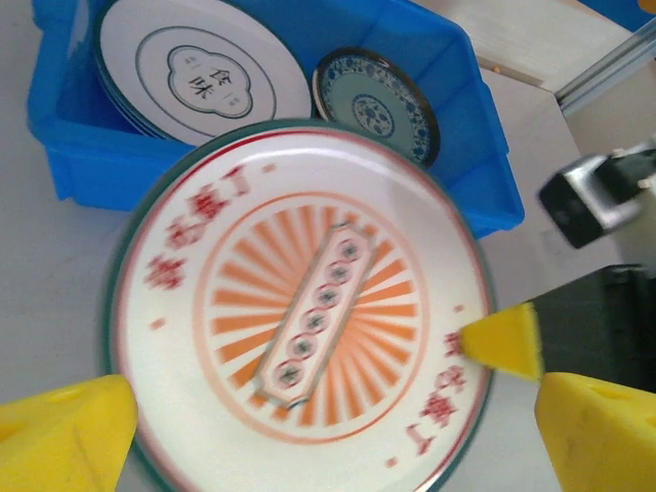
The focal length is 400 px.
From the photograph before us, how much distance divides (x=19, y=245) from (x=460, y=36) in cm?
44.3

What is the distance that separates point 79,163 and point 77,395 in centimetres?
18.5

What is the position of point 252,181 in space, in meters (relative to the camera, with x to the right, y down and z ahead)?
(-0.032, -0.027, 0.172)

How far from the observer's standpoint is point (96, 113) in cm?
28.7

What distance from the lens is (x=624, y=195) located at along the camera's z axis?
19.2cm

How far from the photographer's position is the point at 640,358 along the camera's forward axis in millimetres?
171

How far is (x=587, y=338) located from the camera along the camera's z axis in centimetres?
17.2

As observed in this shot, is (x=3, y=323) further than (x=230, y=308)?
Yes

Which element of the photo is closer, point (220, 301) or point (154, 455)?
point (154, 455)

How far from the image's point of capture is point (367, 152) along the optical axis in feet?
0.645

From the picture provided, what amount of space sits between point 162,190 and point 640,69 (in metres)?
0.855

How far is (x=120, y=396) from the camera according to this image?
0.089m

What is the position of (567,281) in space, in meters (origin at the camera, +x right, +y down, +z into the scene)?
(0.310, 0.047, 0.520)

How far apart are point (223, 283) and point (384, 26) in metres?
0.362

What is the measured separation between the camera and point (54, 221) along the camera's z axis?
264mm

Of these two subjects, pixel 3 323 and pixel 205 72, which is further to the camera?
pixel 205 72

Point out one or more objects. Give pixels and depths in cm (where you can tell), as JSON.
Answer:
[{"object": "blue bin", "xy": [82, 154], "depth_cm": 20.0}, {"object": "orange-striped plate", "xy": [308, 308], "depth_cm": 17.7}, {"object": "teal patterned plate", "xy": [374, 103], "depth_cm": 42.3}, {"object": "dark ring", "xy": [195, 77]}]

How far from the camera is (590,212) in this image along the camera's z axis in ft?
0.663
